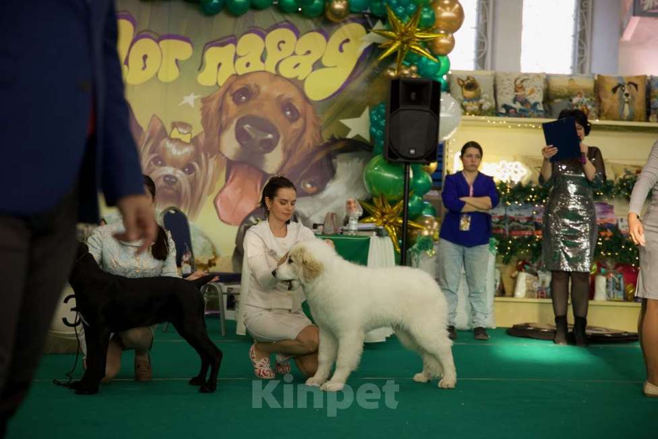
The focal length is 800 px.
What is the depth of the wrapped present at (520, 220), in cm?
807.8
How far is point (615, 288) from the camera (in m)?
8.016
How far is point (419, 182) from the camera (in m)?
7.852
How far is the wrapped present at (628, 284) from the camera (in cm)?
816.4
